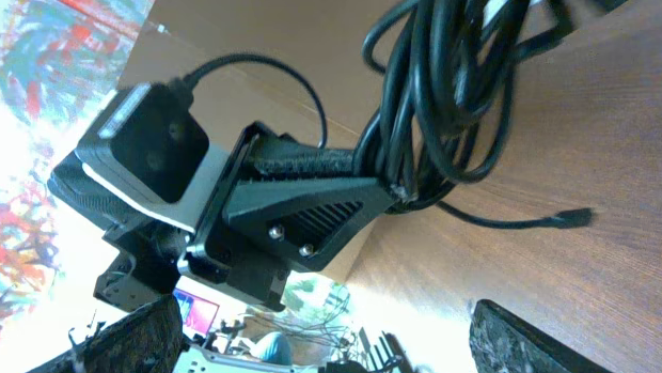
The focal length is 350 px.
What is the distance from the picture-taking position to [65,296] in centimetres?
232.8

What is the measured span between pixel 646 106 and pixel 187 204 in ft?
1.656

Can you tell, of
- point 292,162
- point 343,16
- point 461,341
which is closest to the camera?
point 292,162

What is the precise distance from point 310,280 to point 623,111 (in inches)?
87.68

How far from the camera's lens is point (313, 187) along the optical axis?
0.149 meters

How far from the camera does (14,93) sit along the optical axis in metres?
2.105

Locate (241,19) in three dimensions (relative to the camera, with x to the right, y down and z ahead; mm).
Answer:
(-221, -412, 854)

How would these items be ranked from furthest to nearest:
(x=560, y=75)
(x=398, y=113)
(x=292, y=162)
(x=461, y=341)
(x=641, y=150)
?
(x=560, y=75), (x=461, y=341), (x=641, y=150), (x=292, y=162), (x=398, y=113)

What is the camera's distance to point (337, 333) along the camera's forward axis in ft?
8.065

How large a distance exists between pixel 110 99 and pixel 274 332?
7.204ft

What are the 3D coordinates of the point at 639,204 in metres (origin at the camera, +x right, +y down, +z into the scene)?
(0.322, 0.019, 0.360)

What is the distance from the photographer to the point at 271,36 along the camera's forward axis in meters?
0.868

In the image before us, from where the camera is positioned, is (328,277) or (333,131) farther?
(328,277)

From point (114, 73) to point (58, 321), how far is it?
1728mm

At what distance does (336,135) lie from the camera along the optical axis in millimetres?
929

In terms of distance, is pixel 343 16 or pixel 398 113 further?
pixel 343 16

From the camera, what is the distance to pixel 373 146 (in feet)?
0.450

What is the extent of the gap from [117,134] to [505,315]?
0.145m

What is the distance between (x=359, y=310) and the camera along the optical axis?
2.782ft

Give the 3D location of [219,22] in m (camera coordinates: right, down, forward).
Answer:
(-0.275, -0.403, 0.850)

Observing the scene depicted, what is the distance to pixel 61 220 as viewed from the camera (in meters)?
2.252

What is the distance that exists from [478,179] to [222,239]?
0.118m

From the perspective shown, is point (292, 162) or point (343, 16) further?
point (343, 16)
